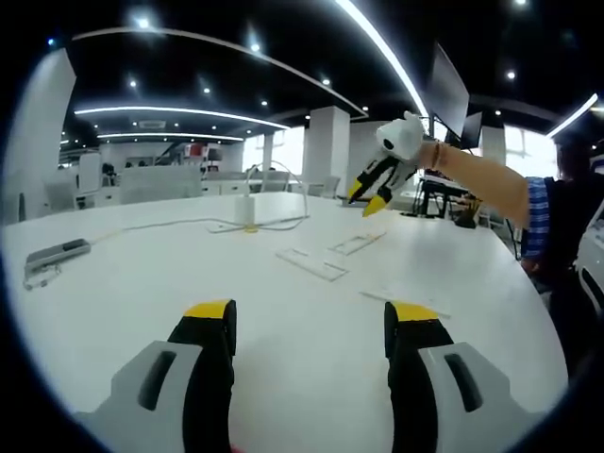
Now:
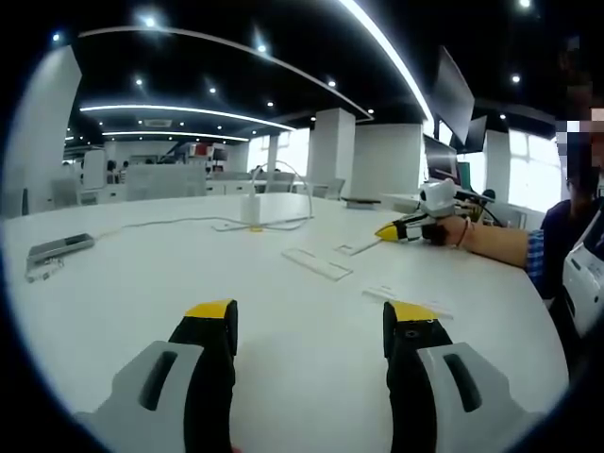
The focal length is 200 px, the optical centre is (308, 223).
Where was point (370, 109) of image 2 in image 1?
[364, 106]
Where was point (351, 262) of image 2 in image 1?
[347, 262]
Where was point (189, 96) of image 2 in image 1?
[183, 97]
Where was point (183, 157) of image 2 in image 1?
[178, 158]
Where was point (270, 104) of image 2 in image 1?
[264, 103]
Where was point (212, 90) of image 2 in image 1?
[206, 90]
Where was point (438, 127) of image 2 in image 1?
[433, 124]
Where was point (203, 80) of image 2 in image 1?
[197, 81]
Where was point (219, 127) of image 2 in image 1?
[214, 127]
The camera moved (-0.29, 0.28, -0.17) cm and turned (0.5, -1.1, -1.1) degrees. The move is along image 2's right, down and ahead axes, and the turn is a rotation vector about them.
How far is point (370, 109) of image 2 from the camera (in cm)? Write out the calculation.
In image 1: (364, 106)
Lens distortion: too large to triangulate
Depth ~ 398.1 cm
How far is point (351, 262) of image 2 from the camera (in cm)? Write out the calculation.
In image 1: (347, 262)
Lens distortion: small
Corrected for the turn = (347, 262) rotated by (-0.5, 1.1, 1.1) degrees = (350, 265)
Parallax in y = 265 - 262 = 3 px, too small to triangulate
Depth ~ 29.4 cm
